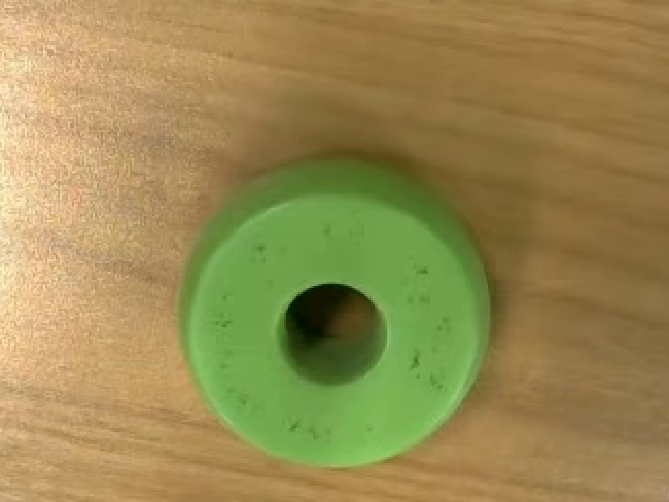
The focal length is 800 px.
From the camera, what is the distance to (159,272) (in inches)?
5.86

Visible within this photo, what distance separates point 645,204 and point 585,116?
0.066ft

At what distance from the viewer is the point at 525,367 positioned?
0.156 meters

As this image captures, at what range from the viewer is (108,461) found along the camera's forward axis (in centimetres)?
16.0

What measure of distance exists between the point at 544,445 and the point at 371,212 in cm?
6.6

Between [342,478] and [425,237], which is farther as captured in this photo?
[342,478]

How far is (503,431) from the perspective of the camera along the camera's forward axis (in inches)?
6.29

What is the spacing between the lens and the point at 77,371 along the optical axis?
15.4cm

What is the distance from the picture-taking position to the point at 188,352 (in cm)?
13.3

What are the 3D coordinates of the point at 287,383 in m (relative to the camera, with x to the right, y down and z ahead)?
(-0.008, 0.022, 0.134)

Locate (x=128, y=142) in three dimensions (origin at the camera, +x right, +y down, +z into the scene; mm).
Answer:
(-37, -20, 142)

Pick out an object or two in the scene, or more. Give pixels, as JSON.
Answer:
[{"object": "light green ring", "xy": [260, 346]}]

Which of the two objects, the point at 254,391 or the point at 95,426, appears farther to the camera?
the point at 95,426

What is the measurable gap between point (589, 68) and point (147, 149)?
8.0 centimetres

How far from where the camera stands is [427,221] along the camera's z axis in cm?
12.8

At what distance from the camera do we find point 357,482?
16.2cm

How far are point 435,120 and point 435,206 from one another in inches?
0.73
